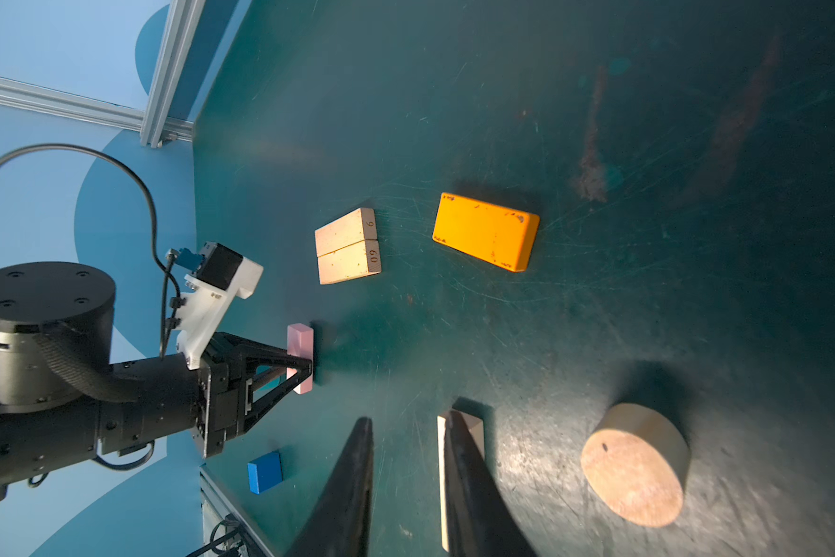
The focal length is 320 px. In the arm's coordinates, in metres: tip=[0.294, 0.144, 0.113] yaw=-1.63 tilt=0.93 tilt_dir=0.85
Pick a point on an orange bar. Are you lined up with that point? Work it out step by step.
Orange bar: at (489, 231)
Where the gripper would land if lowered vertically: (540, 360)
Error right in the picture ≈ -0.019 m
Error up in the picture ≈ 0.064 m
Picture right, in the arm's axes = (cos(yaw), sin(yaw)) = (cos(-1.63), sin(-1.63)) = (-0.059, -0.998)
Picture up, in the arm's axes = (-sin(yaw), cos(yaw)) = (0.998, -0.059)
Move = error right * picture right + error up * picture up = -0.019 * (-0.059, -0.998) + 0.064 * (0.998, -0.059) = (0.065, 0.015) m
New position = tip + move = (0.294, 0.144) + (0.065, 0.015) = (0.359, 0.159) m
Length of the move = sqrt(0.065^2 + 0.015^2) = 0.067 m
Lined up (within 0.02 m)? 0.067 >= 0.02, so no
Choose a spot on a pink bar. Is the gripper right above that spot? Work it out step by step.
Pink bar: at (298, 331)
Where the gripper would land if lowered vertically: (540, 360)
Error right in the picture ≈ -0.239 m
Error up in the picture ≈ -0.014 m, ignoring height (the point only appears above the landing spot because of the viewpoint)
Picture right, in the arm's axes = (cos(yaw), sin(yaw)) = (cos(-1.63), sin(-1.63)) = (-0.059, -0.998)
Picture up, in the arm's axes = (-sin(yaw), cos(yaw)) = (0.998, -0.059)
Move = error right * picture right + error up * picture up = -0.239 * (-0.059, -0.998) + (-0.014) * (0.998, -0.059) = (0.000, 0.239) m
New position = tip + move = (0.294, 0.144) + (0.000, 0.239) = (0.294, 0.383) m
Length of the move = sqrt(0.000^2 + 0.239^2) = 0.239 m
Lined up (within 0.02 m)? 0.239 >= 0.02, so no
